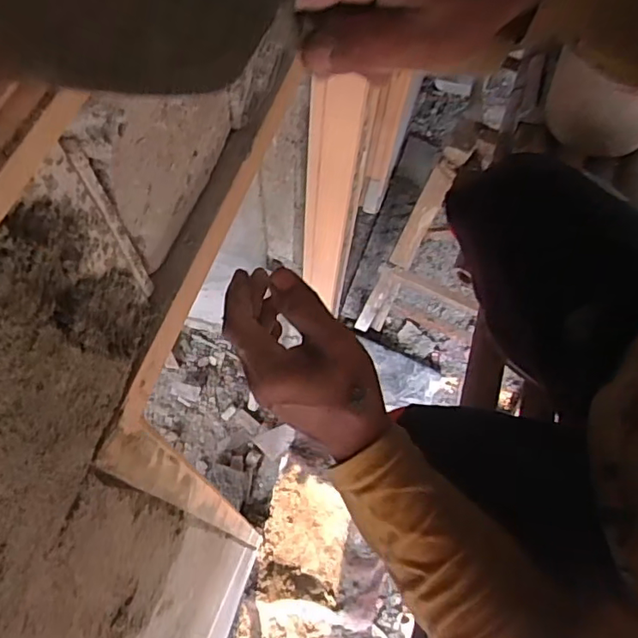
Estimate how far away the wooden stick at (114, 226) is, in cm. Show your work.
Opposite edges: (63, 136), (152, 292)
Actual size ≈ 11.2 cm
Size in the image = √((152 − 63)² + (292 − 136)²) = 180 px
Focal length ≈ 550 px
Depth = focal length × actual size / size in the image = 550 × 11.2 / 180 = 34.2 cm
